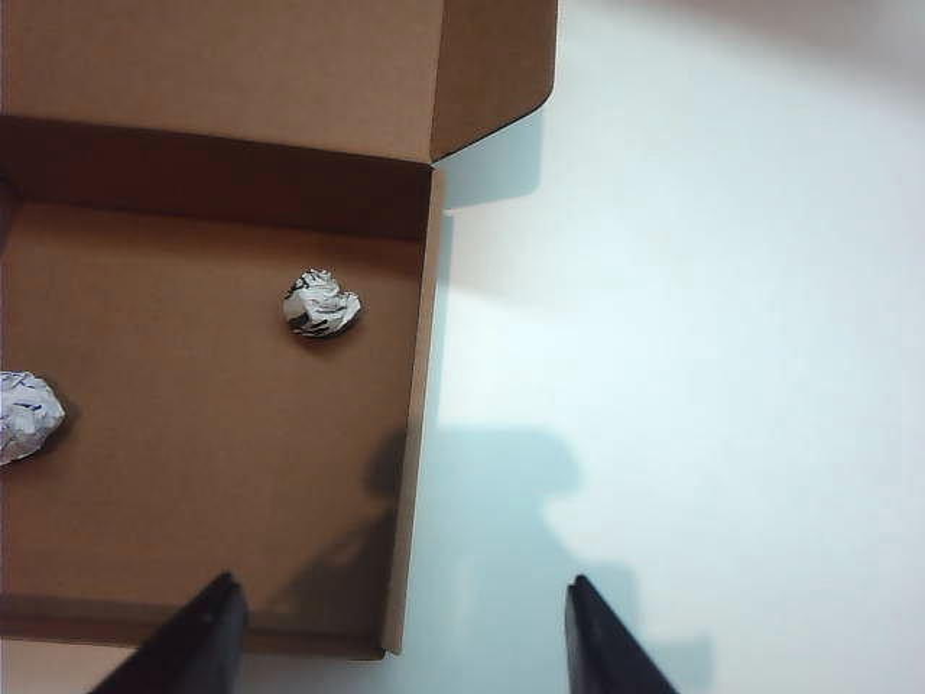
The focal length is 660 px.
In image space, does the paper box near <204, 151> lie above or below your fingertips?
above
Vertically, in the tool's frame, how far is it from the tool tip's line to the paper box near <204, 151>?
0.7 cm up
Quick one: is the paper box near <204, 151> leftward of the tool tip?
yes
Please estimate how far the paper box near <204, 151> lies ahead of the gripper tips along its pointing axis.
21.2 cm
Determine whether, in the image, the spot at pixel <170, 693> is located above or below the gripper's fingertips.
below
